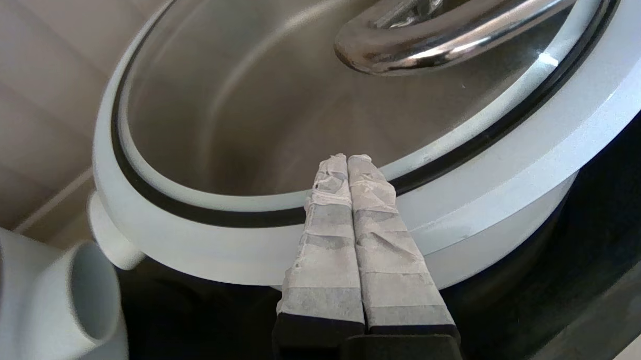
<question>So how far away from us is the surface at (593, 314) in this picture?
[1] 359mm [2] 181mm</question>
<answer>2</answer>
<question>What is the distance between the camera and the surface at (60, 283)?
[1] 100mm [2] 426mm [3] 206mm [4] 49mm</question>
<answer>3</answer>
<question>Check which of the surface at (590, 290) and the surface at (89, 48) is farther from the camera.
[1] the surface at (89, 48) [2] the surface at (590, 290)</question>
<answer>1</answer>
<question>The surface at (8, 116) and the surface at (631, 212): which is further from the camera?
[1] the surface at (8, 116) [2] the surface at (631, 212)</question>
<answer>1</answer>
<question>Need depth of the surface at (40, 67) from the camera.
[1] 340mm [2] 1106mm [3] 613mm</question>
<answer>1</answer>
